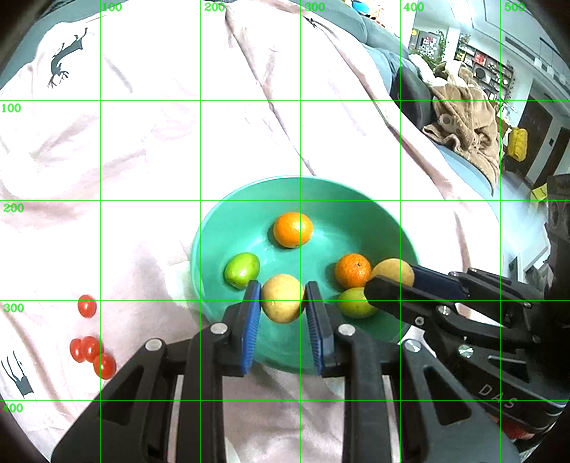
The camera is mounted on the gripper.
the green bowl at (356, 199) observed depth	243 millimeters
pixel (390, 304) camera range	100 millimeters
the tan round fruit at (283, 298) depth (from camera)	106 millimeters
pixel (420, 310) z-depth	85 millimeters
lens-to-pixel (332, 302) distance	226 millimeters
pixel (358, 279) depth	217 millimeters
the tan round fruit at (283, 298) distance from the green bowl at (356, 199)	176 millimeters
